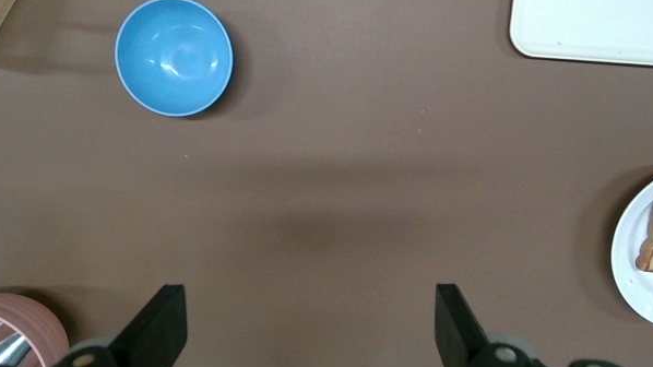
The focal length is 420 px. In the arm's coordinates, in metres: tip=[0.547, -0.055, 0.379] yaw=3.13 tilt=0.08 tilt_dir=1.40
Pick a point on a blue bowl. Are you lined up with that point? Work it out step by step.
Blue bowl: at (174, 55)
Going straight down, the gripper lands at: (334, 132)
Error right in the picture ~ -0.198 m
Error up in the picture ~ 0.101 m
Picture right, in the arm's axes = (cos(yaw), sin(yaw)) = (cos(3.13), sin(3.13)) = (-1.000, 0.012)
Picture up, in the arm's axes = (-sin(yaw), cos(yaw)) = (-0.012, -1.000)
Move = error right * picture right + error up * picture up = -0.198 * (-1.000, 0.012) + 0.101 * (-0.012, -1.000) = (0.197, -0.103) m
Target = tip + move = (0.547, -0.055) + (0.197, -0.103) = (0.744, -0.158) m
Length of the move = sqrt(0.197**2 + (-0.103)**2) = 0.222 m
Lined up (within 0.02 m)? 0.222 >= 0.02, so no
